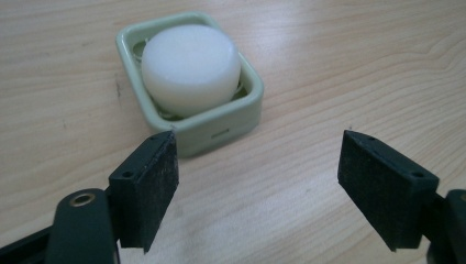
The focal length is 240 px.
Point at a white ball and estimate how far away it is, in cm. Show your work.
Location: (189, 64)
Edge pixels: (146, 84), (237, 51)
Apparent size = √((237 − 146)² + (84 − 51)²) = 97 px
Physical size ≈ 6.4 cm
Distance = focal length × physical size ÷ apparent size = 240 × 6.4 ÷ 97 = 15.8 cm
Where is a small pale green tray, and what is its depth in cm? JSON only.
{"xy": [206, 130], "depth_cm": 15.8}
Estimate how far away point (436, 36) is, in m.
0.268
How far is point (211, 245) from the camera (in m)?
0.139
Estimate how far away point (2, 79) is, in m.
0.205
